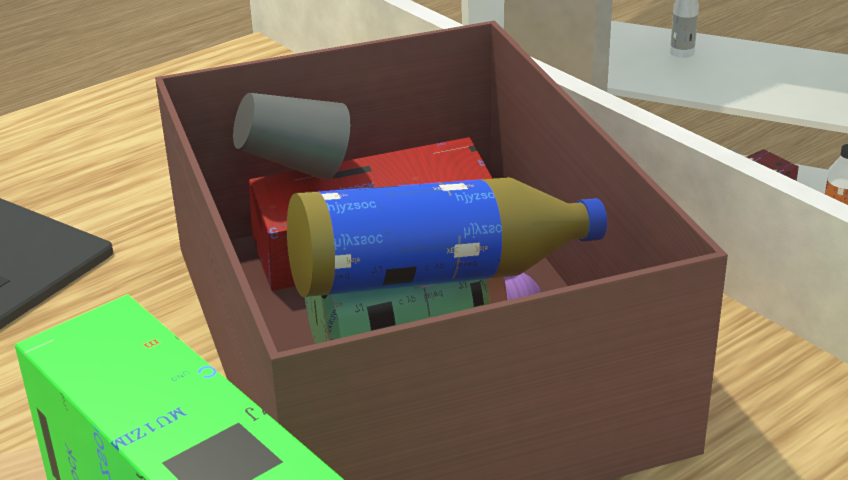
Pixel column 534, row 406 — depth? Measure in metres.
~0.856 metres
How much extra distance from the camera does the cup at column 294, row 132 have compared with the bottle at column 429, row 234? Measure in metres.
~0.187 metres
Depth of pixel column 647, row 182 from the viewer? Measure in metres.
~0.923 metres
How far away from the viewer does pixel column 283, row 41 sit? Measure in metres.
~1.536 metres
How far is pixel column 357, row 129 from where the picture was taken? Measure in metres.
~1.167 metres
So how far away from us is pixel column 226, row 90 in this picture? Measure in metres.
~1.105 metres
